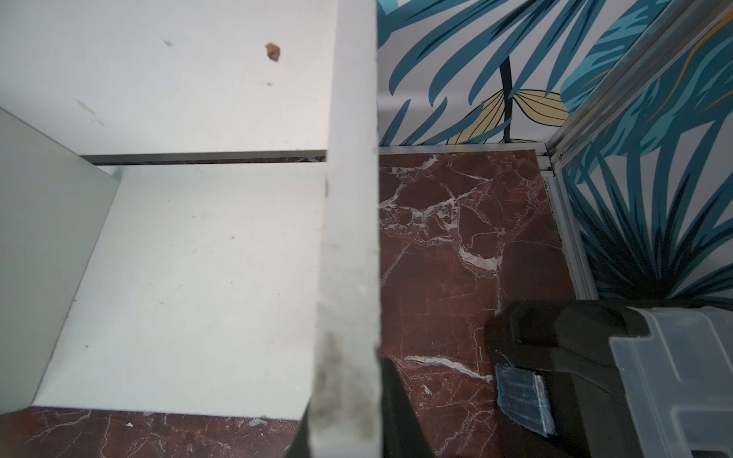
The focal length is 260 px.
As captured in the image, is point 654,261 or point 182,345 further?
point 654,261

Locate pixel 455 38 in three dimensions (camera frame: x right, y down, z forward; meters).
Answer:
(0.125, -0.228, 0.335)

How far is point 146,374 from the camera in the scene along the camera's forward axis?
14.4 cm

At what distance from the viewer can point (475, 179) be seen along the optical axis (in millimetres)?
458

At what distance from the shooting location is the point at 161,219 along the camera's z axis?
0.17 meters

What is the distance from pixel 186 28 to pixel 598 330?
0.32 meters

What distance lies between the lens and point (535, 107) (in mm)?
426

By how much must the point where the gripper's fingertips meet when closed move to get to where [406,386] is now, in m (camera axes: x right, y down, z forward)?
(0.064, 0.157, 0.260)

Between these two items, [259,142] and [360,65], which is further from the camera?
[259,142]

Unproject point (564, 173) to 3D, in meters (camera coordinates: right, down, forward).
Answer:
(0.399, -0.094, 0.500)

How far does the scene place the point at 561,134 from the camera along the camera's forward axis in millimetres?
465

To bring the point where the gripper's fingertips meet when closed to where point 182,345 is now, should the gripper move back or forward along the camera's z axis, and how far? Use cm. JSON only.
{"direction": "forward", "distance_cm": 5.3}

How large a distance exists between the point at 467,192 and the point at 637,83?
0.25 metres

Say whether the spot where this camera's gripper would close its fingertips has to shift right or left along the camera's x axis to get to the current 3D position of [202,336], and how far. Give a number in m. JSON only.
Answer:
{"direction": "left", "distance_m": 0.092}

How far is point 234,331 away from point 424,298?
303 mm

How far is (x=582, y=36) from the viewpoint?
329 millimetres

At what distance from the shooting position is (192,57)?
10.4 centimetres

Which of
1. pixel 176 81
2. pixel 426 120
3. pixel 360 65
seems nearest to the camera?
pixel 360 65

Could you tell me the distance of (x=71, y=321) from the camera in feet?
0.51

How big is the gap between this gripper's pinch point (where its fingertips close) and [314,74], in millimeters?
113

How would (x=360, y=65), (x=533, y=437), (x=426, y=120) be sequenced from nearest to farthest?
(x=360, y=65)
(x=533, y=437)
(x=426, y=120)

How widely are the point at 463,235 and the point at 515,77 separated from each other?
233 mm

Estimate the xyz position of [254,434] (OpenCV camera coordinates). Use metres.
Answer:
(-0.142, 0.263, 0.346)

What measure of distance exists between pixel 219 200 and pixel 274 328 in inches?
3.51

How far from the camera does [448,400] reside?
34.7cm

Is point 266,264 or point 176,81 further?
point 266,264

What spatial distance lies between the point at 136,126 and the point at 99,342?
0.12m
